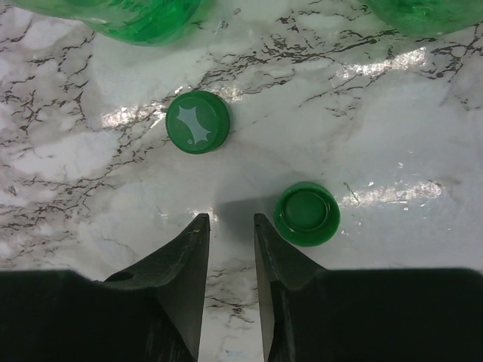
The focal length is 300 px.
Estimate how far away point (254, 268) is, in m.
0.17
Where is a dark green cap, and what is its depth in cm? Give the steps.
Pixel: (197, 116)
Endpoints: (166, 122), (229, 122)
Apparent size = 229 − 166 = 63 px
Actual size ≈ 3.0 cm
Depth = focal length × actual size / apparent size = 300 × 3.0 / 63 = 14.3 cm
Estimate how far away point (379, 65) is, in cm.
12.8
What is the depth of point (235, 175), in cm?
15.3
